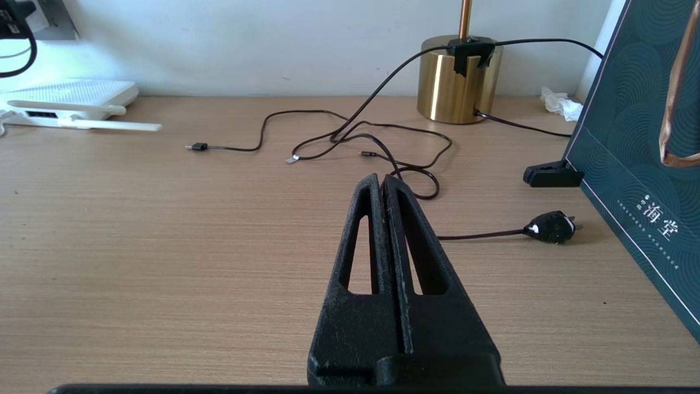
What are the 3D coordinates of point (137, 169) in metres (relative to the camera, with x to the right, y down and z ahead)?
(-0.290, -0.039, 0.472)

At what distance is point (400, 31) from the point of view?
0.584 m

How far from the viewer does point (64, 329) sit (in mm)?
286

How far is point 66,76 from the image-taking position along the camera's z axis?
65.6 cm

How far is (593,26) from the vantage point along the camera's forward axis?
55.9 centimetres

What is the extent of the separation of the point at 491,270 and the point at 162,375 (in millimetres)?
286

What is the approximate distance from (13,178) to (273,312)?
43.6 centimetres

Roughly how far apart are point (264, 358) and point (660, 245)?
0.356 metres

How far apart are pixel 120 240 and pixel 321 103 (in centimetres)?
38.7

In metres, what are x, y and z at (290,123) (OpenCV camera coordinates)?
(-0.099, -0.121, 0.569)

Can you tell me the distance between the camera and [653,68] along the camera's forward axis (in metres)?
0.318

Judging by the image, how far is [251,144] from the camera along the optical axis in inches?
20.46

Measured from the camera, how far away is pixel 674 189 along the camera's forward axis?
301 millimetres

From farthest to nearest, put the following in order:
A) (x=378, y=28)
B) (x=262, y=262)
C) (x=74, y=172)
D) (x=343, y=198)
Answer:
(x=378, y=28) > (x=74, y=172) > (x=343, y=198) > (x=262, y=262)

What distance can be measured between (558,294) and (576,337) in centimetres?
4.2

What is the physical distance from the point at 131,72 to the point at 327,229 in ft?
1.765

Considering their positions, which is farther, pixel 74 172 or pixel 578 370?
pixel 74 172

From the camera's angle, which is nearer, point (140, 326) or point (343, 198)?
point (140, 326)

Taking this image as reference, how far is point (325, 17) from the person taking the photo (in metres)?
0.575

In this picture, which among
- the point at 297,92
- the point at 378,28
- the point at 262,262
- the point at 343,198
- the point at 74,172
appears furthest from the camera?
the point at 297,92

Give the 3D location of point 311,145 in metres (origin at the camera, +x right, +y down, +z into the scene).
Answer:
(-0.059, -0.076, 0.514)

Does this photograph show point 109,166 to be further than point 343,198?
Yes

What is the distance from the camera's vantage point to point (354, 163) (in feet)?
1.558
